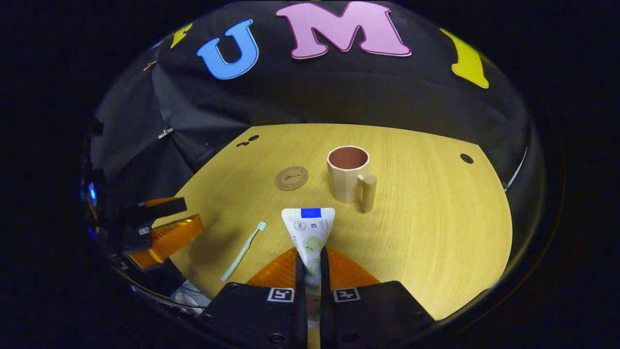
depth reading for point (178,162): 70 cm.
cup in view: Yep.
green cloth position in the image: No green cloth in view.
farther item, point (268,65) vs the toothpaste tube: Point (268,65).
